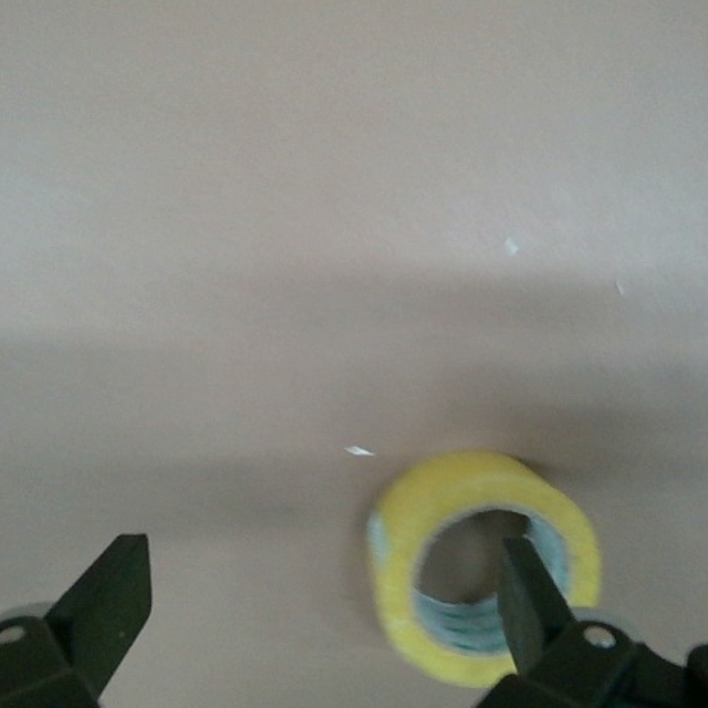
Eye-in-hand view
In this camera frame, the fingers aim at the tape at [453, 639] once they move down.
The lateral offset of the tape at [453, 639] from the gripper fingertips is 5.6 cm to the right.
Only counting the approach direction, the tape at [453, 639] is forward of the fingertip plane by 12.3 cm.
